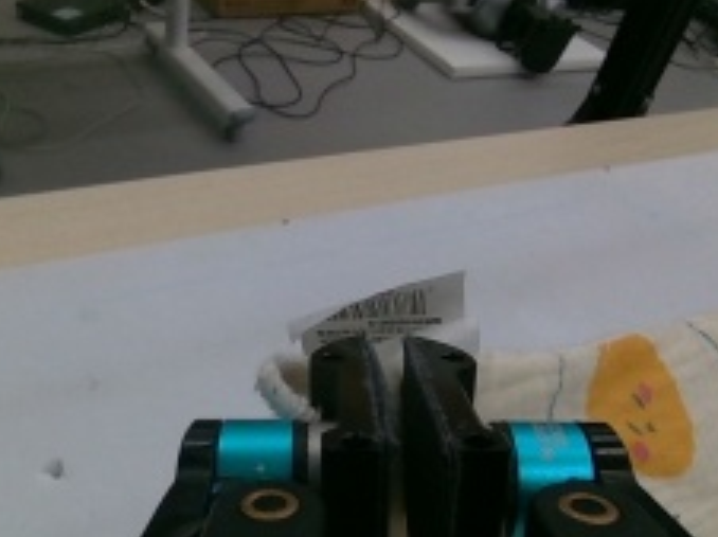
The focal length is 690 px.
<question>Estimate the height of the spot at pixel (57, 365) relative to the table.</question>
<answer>It's 0.0 cm up.</answer>
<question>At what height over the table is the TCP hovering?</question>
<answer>The drop is 8.7 cm.</answer>
